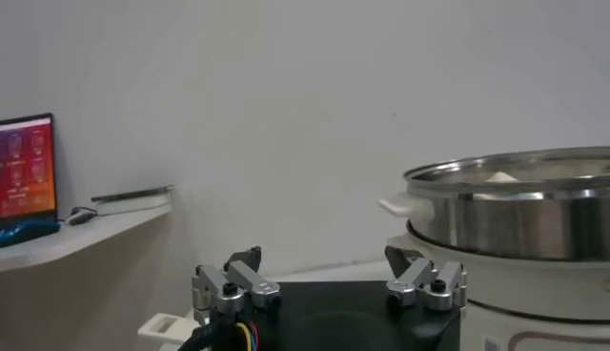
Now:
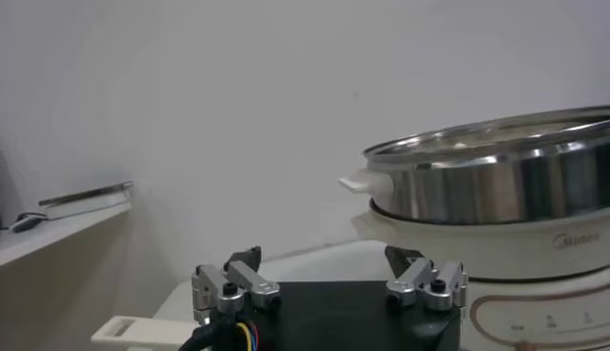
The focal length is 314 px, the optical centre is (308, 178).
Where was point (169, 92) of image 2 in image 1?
[215, 103]
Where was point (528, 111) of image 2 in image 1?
[574, 140]
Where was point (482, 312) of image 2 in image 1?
[520, 348]
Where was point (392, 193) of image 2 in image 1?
[432, 219]
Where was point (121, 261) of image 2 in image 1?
[158, 260]
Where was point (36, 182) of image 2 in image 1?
[90, 180]
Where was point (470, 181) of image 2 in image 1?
[514, 215]
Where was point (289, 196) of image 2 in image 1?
[321, 210]
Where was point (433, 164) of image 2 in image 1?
[475, 195]
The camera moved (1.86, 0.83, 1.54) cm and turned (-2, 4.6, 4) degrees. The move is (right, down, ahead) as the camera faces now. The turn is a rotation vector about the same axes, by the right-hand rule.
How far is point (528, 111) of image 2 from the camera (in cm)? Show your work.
In image 1: (574, 140)
Lens distortion: small
Corrected for the turn = (574, 140) rotated by (2, -4.6, -4) degrees = (531, 115)
Parallax in y = 115 - 111 = 4 px, too small to triangulate
Depth by eye: about 71.0 cm
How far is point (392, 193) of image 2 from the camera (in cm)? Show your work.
In image 1: (432, 219)
Lens distortion: small
Corrected for the turn = (432, 219) rotated by (2, -4.6, -4) degrees = (405, 199)
Parallax in x = 405 - 392 = 13 px
Pixels from centre = 405 - 308 = 97 px
Depth = (focal length * move right - pixels from centre * move ahead) / parallax = (314 * 1.86 - 97 * 1.54) / 13 = (584.04 - 149.38) / 13 = 434.66 / 13 = 33.4 cm
